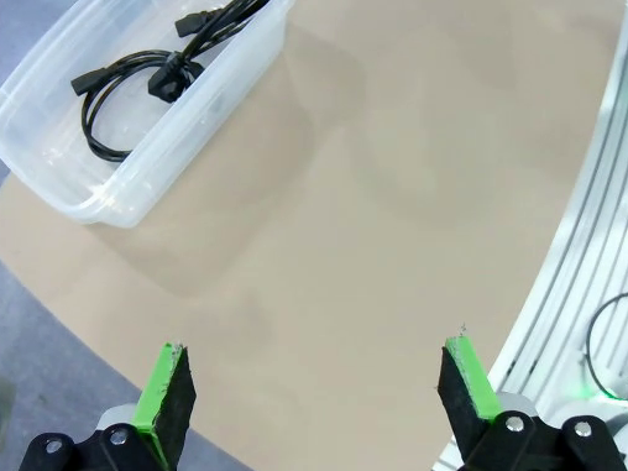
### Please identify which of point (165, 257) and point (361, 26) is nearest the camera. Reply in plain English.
Going with point (165, 257).

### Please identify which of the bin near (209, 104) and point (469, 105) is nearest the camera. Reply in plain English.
Going with the bin near (209, 104).

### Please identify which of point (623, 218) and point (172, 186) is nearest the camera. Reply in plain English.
Going with point (172, 186).

